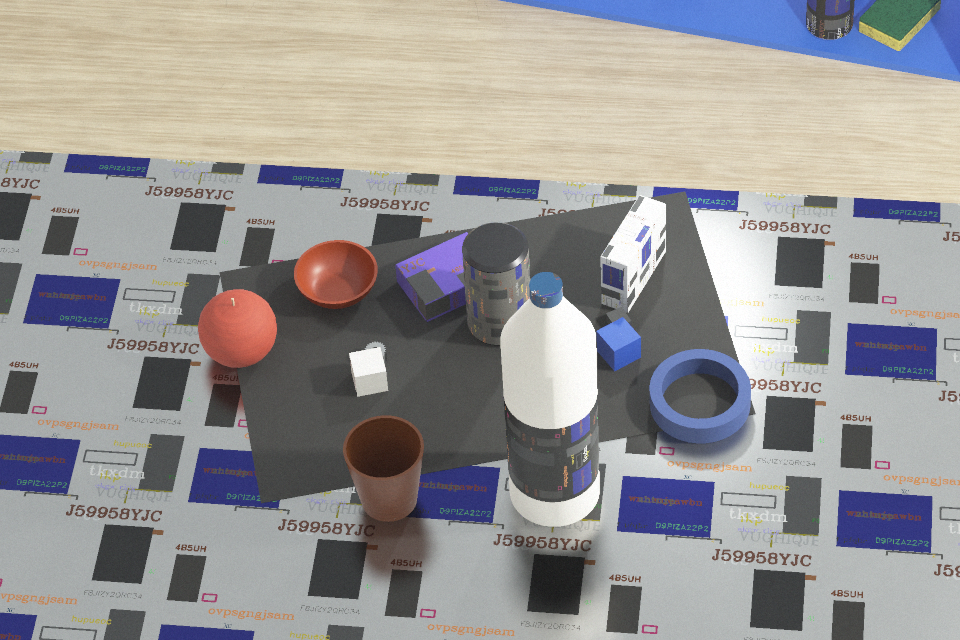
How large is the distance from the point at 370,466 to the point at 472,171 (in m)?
1.238

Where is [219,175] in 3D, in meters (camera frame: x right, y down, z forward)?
(-0.278, -0.154, 3.274)

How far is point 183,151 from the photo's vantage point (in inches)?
166.04

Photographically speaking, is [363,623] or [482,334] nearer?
[363,623]

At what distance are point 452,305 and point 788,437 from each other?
375 mm

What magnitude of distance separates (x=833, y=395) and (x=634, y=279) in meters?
0.235

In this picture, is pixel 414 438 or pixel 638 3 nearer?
pixel 414 438

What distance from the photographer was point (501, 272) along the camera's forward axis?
9.891 ft

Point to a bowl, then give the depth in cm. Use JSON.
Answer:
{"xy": [335, 273], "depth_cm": 317.3}

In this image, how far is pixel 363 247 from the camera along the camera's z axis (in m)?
3.160

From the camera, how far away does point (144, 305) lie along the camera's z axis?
3.163 metres

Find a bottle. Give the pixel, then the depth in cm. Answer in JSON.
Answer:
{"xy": [551, 406], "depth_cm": 281.6}

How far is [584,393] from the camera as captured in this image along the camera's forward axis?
2.823 m

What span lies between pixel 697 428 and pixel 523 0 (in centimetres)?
148.3

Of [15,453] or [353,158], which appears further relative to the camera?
[353,158]

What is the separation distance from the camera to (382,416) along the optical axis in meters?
2.950

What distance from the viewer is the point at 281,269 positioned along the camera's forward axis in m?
3.185

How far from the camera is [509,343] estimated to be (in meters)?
2.794

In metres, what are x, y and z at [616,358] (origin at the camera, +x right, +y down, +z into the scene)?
(0.137, 0.039, 3.065)
